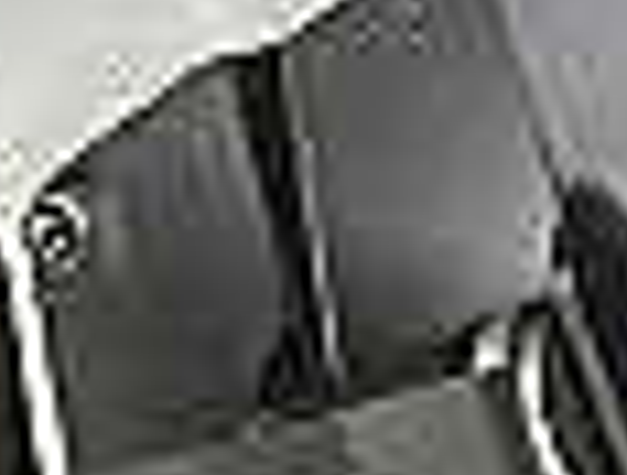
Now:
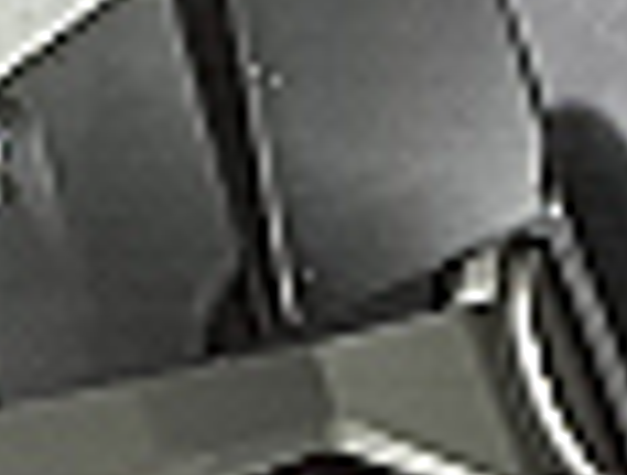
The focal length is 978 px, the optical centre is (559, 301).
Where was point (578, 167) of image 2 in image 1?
[586, 239]
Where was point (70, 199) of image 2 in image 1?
[144, 261]
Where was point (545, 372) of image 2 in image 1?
[551, 432]
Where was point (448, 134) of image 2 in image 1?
[477, 205]
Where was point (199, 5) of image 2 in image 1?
[256, 87]
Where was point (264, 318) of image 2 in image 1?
[309, 373]
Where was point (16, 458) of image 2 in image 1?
out of view
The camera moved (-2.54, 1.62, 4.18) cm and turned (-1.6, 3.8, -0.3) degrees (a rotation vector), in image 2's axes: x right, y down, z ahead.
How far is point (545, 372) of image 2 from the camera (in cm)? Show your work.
Same point in image 1: (551, 432)
Lens distortion: small
Without the rotation = (551, 432) rotated by (1.6, -3.8, 0.3) degrees = (486, 404)
Shift in x = 486 - 545 = -59 px
Pixels from centre = 486 - 559 = -73 px
Depth = (focal length * move right - pixels from centre * move ahead) / shift = (978 * (-2.54) - (-73) * 4.18) / (-59) = (-2484.12 - (-305.14)) / (-59) = -2178.98 / (-59) = 36.9 cm
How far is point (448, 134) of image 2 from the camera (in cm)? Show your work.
Same point in image 1: (477, 205)
Lens distortion: small
Without the rotation = (477, 205) rotated by (1.6, -3.8, 0.3) degrees = (411, 176)
Shift in y = 176 - 134 = 42 px
Pixels from centre = 176 - 301 = -125 px
Depth = (focal length * move down - pixels from centre * move ahead) / shift = (978 * 1.62 - (-125) * 4.18) / 42 = (1584.36 - (-522.5)) / 42 = 2106.86 / 42 = 50.2 cm
